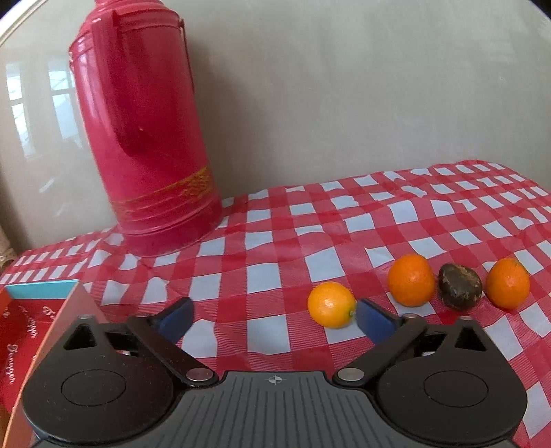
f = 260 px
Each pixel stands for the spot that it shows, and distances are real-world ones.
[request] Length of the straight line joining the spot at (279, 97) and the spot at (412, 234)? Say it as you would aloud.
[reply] Twenty-seven centimetres.
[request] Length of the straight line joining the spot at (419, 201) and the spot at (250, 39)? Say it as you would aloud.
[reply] Thirty-three centimetres.
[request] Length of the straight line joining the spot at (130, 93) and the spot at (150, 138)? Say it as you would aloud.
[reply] Five centimetres.
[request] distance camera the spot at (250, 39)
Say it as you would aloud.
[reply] Thirty centimetres.
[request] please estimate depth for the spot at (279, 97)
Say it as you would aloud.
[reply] Thirty-five centimetres.
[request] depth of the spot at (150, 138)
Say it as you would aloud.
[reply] Twenty-three centimetres.
